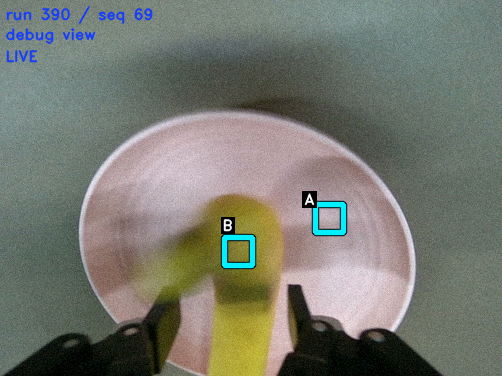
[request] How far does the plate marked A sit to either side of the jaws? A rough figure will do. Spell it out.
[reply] Five centimetres right.
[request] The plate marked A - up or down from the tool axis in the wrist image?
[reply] Up.
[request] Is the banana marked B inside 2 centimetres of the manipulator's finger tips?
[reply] No.
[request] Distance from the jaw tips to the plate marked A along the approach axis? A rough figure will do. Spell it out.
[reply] One centimetre.
